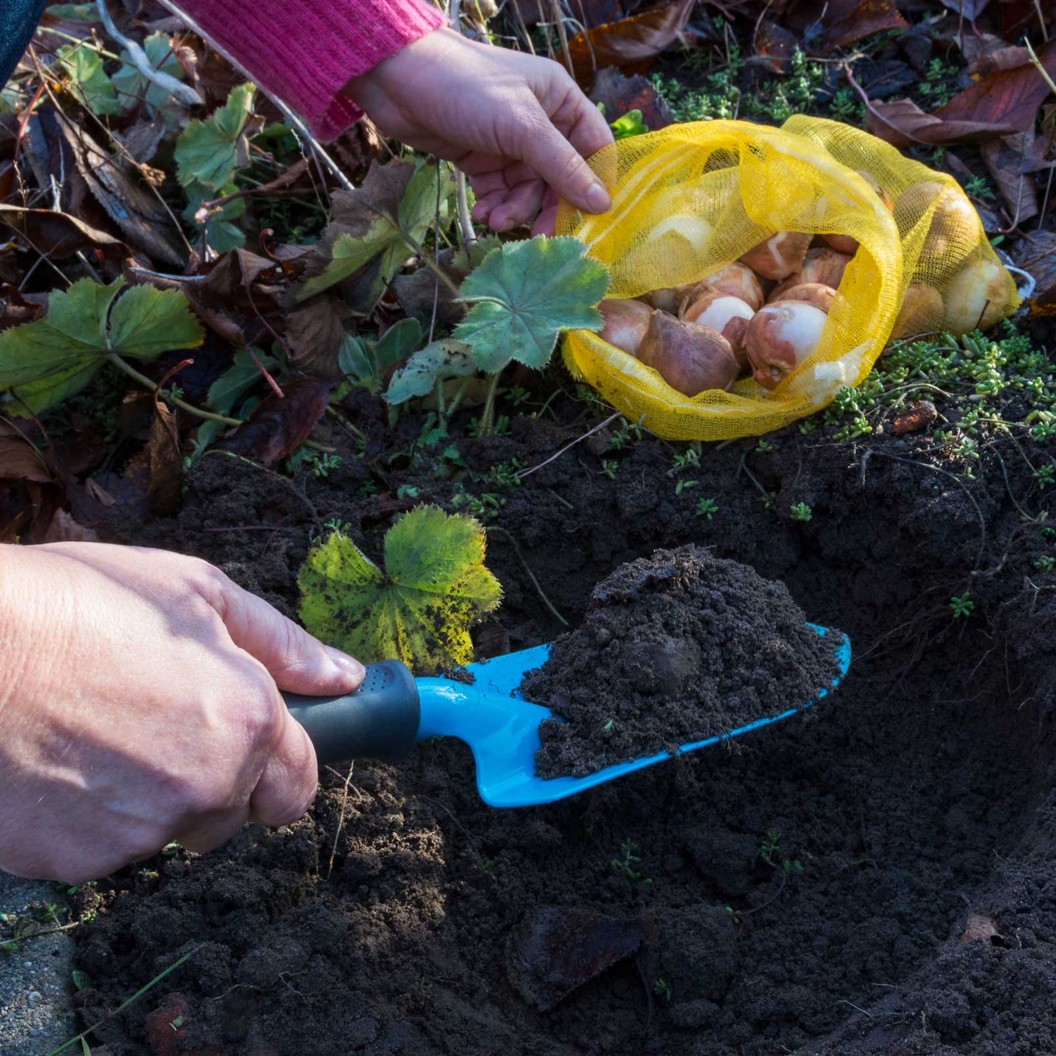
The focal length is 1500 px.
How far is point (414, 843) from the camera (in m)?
0.650
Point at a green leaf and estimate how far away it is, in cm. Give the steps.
Location: (402, 592)
Edge pixels: (300, 609), (492, 576)
Size in the image = √((492 - 300)² + (609 - 576)²) = 195 px
Real size ≈ 8.9 cm
Depth = focal length × real size / size in the image = 1500 × 8.9 / 195 = 68.5 cm
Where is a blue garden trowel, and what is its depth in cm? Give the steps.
Location: (479, 724)
Edge pixels: (301, 724), (838, 682)
Size in the image = √((838 - 301)² + (724 - 682)²) = 539 px
Real size ≈ 22.8 cm
Depth = focal length × real size / size in the image = 1500 × 22.8 / 539 = 63.5 cm
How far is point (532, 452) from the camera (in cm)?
75.9
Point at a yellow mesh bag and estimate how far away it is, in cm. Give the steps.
Location: (735, 214)
Edge pixels: (567, 335), (976, 214)
Size in the image = √((976 - 567)² + (335 - 214)²) = 427 px
Real size ≈ 22.0 cm
Depth = focal length × real size / size in the image = 1500 × 22.0 / 427 = 77.3 cm
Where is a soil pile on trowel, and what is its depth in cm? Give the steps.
Location: (672, 663)
Edge pixels: (533, 701), (803, 616)
Size in the image = √((803 - 533)² + (701 - 616)²) = 283 px
Real size ≈ 12.0 cm
Depth = focal length × real size / size in the image = 1500 × 12.0 / 283 = 63.6 cm
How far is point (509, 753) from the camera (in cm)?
63.9
